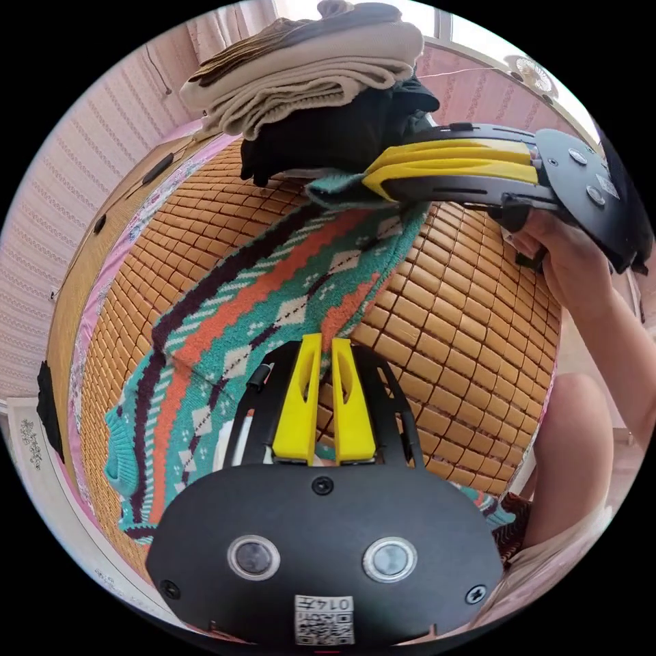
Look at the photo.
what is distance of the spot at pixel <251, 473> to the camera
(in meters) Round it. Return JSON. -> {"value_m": 0.05}
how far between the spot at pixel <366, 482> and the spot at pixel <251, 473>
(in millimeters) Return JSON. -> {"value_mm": 35}
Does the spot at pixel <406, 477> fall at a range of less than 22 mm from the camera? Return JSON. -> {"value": false}
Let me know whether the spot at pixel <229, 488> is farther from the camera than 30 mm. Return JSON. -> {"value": true}
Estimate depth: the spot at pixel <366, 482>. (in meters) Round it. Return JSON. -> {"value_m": 0.05}
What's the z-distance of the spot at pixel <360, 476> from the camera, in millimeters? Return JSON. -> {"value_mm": 47}
